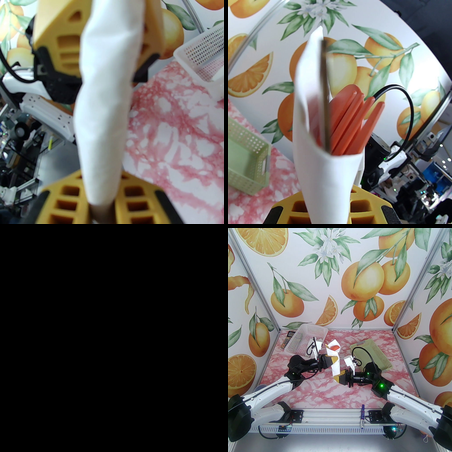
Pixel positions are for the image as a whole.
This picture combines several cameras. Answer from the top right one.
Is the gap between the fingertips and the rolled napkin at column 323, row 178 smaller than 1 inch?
nope
